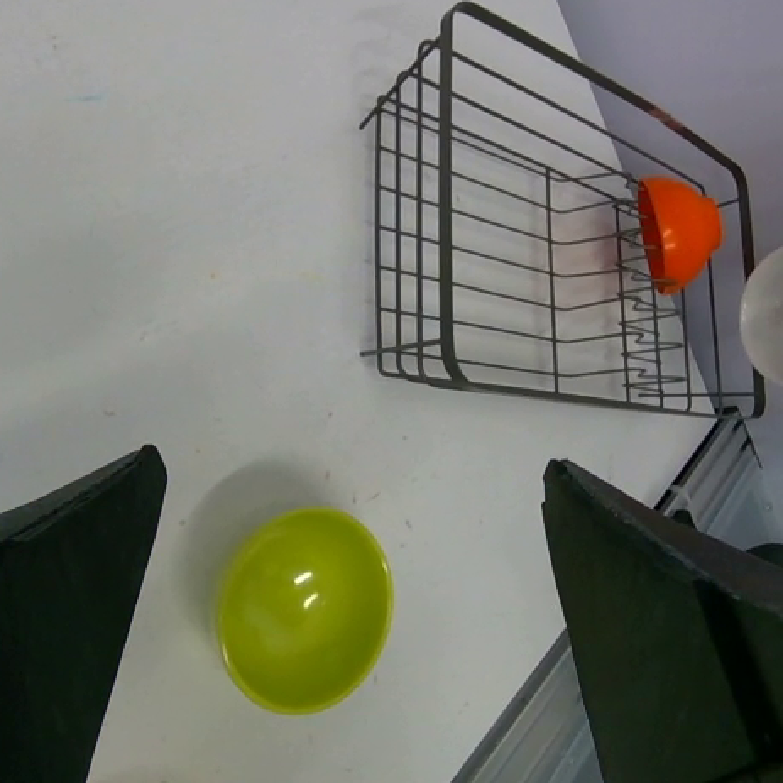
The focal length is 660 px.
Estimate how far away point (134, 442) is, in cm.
37.1
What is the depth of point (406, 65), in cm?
52.9
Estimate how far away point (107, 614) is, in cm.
12.1
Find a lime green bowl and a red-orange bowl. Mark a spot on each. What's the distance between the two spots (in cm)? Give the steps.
Lime green bowl: at (306, 594), depth ≈ 40.9 cm
Red-orange bowl: at (678, 219), depth ≈ 56.7 cm
Offset across the image ≈ 40.9 cm
Depth offset = 56.7 - 40.9 = 15.8 cm
Distance = √(offset across the image² + depth offset²) = √(40.9² + 15.8²) = 43.8 cm
